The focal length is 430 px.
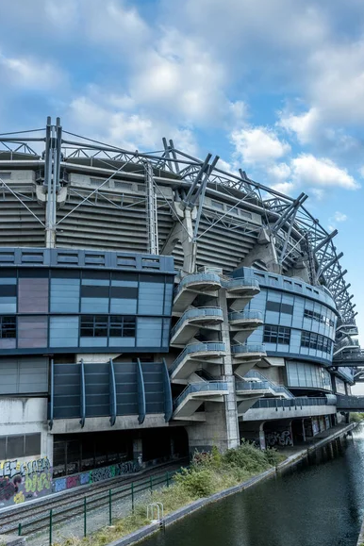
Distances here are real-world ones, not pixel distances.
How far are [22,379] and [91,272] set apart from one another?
37.7ft

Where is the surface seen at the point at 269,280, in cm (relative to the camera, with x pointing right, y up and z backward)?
(998, -86, -4949)

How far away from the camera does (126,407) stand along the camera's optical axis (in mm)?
38009

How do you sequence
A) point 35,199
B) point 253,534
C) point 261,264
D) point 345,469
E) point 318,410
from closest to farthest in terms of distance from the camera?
point 253,534
point 345,469
point 35,199
point 318,410
point 261,264

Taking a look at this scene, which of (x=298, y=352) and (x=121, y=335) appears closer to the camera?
(x=121, y=335)

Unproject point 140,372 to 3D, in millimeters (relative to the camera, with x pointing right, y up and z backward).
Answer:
(-3749, -8849, -38695)

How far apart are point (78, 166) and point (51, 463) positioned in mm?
28726

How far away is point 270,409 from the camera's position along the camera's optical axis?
44851 millimetres

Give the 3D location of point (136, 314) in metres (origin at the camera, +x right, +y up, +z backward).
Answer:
(-4.26, -3.86, -40.33)

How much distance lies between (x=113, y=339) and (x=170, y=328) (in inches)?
217

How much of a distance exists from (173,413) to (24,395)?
1356 cm

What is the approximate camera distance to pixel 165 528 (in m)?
20.4

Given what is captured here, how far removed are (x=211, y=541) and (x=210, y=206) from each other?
40245 mm

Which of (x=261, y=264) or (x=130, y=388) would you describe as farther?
(x=261, y=264)

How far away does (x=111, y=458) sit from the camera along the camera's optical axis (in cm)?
4160

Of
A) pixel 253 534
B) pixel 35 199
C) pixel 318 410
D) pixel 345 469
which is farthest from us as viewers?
pixel 318 410

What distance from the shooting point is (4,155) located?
4920 centimetres

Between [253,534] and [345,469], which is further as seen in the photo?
[345,469]

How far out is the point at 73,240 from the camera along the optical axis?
48057mm

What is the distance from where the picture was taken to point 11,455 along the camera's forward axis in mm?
31134

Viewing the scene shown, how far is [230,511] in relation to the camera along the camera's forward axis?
23.4m

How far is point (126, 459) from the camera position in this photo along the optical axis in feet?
141

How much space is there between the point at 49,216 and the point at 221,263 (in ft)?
80.1
